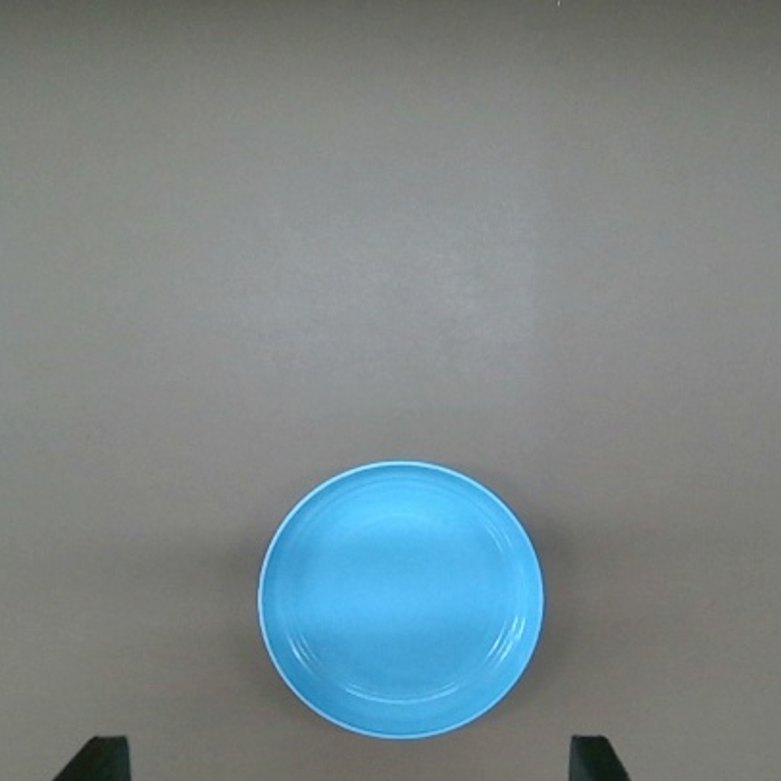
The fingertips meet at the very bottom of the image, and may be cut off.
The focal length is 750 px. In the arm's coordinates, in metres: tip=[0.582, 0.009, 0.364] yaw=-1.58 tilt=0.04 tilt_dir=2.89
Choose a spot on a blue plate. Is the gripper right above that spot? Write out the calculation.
Blue plate: pixel (399, 578)
Where the gripper would land: (389, 494)
Error right in the picture ≈ 0.006 m
Error up in the picture ≈ -0.061 m
Picture right, in the arm's axes = (cos(yaw), sin(yaw)) = (cos(-1.58), sin(-1.58)) = (-0.009, -1.000)
Picture up, in the arm's axes = (-sin(yaw), cos(yaw)) = (1.000, -0.009)
Move = error right × picture right + error up × picture up = 0.006 × (-0.009, -1.000) + (-0.061) × (1.000, -0.009) = (-0.061, -0.005) m
New position = tip + move = (0.582, 0.009) + (-0.061, -0.005) = (0.521, 0.004) m
Length of the move = √((-0.061)² + (-0.005)²) = 0.061 m
Lined up (within 0.02 m)? 0.061 ≥ 0.02, so no
